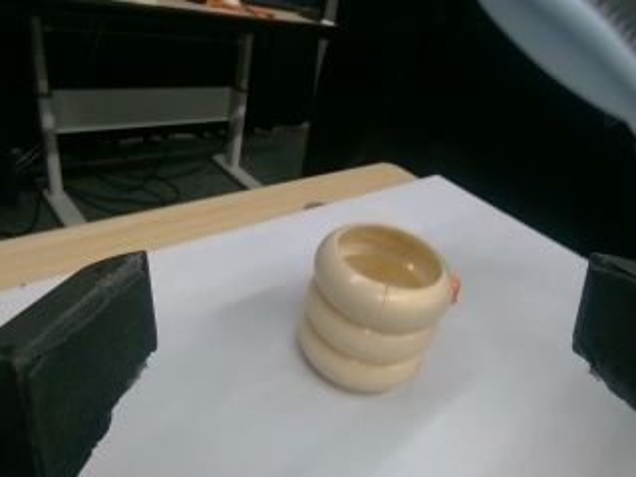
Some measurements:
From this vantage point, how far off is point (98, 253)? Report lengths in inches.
16.7
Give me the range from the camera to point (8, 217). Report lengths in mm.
1442
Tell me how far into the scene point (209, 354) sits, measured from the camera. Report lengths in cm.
33.0
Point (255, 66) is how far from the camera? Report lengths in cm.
210.1
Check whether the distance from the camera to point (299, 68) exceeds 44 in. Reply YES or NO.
YES
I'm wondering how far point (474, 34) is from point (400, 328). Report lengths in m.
1.190
